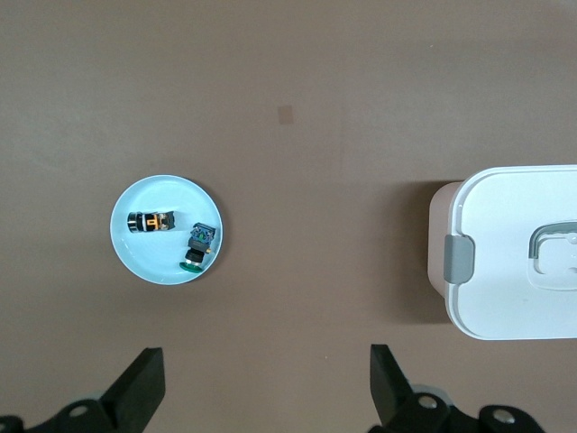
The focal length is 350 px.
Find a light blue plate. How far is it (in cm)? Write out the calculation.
Pixel: (145, 257)
Edges: (110, 230), (223, 230)
Size in pixels = 223 − 110 = 113 px
True size ≈ 18.9 cm
Distance from the camera = focal length × true size ÷ size in pixels = 350 × 18.9 ÷ 113 = 58.5 cm
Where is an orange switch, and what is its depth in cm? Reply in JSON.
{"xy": [151, 221], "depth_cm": 55.7}
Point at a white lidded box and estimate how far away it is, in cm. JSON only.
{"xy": [515, 253], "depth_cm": 44.9}
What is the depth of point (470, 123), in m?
0.580
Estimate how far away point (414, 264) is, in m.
0.610
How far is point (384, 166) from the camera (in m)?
0.587
